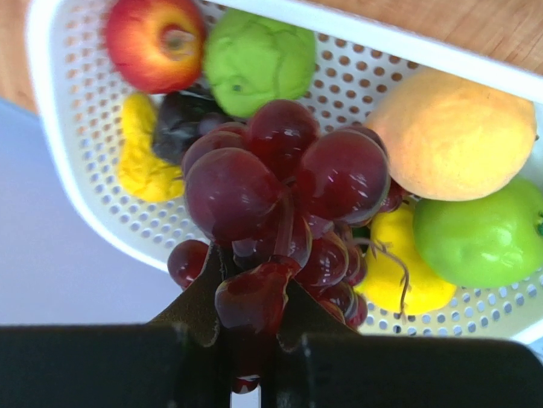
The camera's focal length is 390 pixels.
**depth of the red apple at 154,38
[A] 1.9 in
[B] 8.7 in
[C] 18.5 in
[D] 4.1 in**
[B] 8.7 in

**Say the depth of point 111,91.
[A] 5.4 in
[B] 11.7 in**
[B] 11.7 in

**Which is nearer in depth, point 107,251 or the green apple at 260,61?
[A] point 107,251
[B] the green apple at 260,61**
[B] the green apple at 260,61

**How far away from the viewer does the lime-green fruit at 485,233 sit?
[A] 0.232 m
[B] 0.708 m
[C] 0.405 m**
[A] 0.232 m

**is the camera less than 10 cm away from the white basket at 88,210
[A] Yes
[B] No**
[B] No

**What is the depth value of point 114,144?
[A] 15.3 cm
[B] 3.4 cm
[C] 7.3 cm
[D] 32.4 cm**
[D] 32.4 cm

